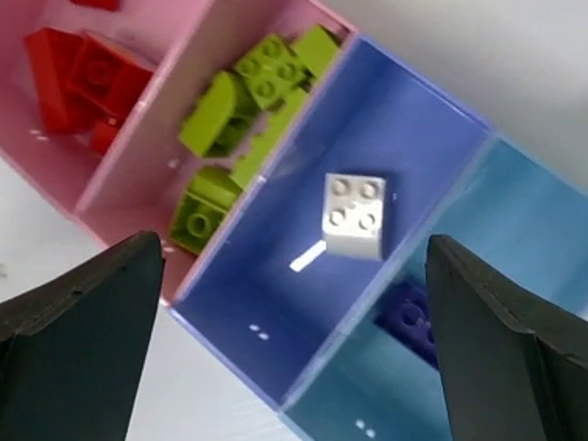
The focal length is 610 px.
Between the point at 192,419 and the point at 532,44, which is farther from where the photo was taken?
the point at 192,419

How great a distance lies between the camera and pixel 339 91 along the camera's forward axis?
0.968ft

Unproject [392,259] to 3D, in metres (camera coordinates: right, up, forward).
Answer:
(0.044, -0.017, 0.275)

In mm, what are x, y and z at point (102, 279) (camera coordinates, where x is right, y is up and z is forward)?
(-35, -11, 113)

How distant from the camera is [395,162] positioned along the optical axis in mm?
338

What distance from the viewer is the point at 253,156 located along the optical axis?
32.8 cm

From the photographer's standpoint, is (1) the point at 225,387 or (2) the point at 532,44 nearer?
(2) the point at 532,44

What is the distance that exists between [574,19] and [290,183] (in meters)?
0.170

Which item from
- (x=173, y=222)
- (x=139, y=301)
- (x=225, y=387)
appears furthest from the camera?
(x=225, y=387)

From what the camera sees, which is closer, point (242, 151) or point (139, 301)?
point (139, 301)

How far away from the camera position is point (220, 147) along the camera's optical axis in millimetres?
361

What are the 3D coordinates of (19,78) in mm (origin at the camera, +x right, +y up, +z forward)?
(-191, 99, 424)

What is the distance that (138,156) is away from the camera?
0.339 metres

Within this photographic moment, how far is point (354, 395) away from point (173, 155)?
0.173 m

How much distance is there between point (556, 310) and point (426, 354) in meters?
0.246

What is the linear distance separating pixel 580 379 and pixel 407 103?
0.921ft

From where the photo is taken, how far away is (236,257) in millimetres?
339

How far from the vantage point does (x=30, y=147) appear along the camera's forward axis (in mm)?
364

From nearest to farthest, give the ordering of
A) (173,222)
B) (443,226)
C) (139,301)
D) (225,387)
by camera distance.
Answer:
(139,301), (443,226), (173,222), (225,387)

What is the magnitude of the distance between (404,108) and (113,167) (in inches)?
6.32

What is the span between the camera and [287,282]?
0.367 m

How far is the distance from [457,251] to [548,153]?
0.696 feet

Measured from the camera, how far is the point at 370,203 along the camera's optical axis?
1.069 ft
